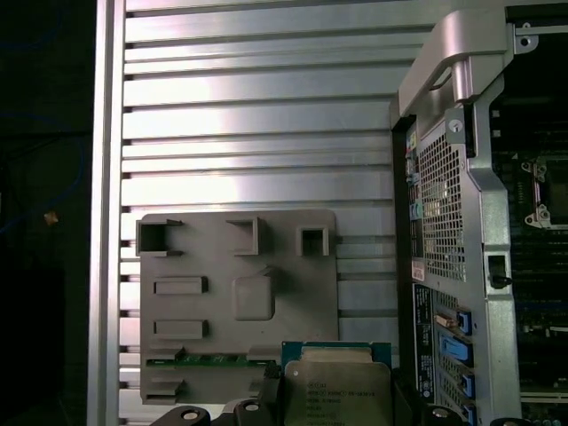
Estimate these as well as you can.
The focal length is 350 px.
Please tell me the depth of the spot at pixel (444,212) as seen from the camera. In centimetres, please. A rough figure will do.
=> 27
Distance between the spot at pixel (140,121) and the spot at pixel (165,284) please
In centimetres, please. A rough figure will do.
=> 19
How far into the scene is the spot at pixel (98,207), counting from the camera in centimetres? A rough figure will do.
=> 41
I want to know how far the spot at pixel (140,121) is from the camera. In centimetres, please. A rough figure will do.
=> 41
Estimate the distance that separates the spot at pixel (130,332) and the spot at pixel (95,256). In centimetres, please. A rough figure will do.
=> 10
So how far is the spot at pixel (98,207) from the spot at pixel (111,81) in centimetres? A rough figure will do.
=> 15
